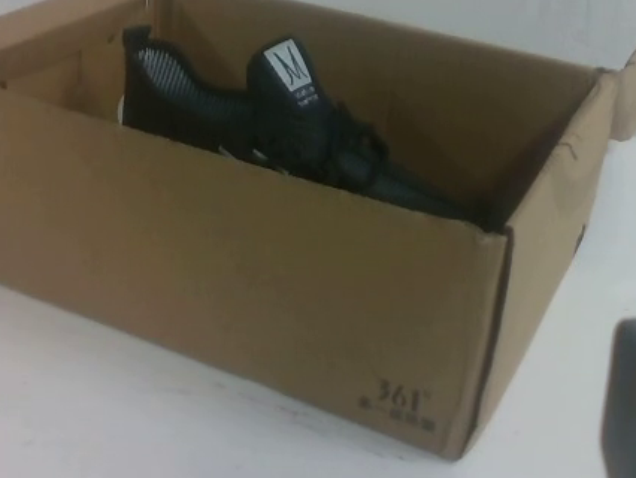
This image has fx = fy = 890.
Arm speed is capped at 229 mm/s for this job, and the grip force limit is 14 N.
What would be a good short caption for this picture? A black shoe peeks out of an open brown cardboard box on a white surface.
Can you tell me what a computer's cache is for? A cache keeps recently or often used data close at hand so the computer can get to it faster.
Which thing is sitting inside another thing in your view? A black shoe is sitting inside the open cardboard box.
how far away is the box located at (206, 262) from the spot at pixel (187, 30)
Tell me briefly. Close to 25.8 cm.
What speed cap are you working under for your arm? 229 mm/s
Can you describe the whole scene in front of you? An open brown cardboard box stands on a white surface, with a black lace-up shoe partly visible inside it. The shoe has a white label on its tongue, and the box has "361°" printed near a lower corner. A dark shape, probably part of my gripper, shows at the right edge.
